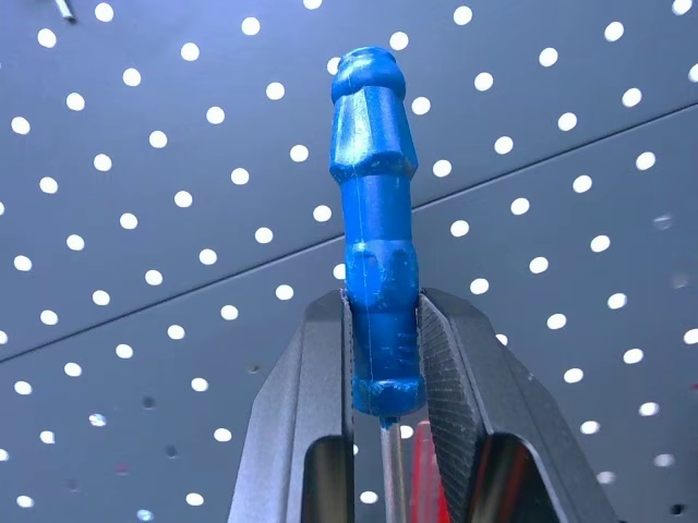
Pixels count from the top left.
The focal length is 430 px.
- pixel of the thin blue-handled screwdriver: column 375, row 262
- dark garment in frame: False
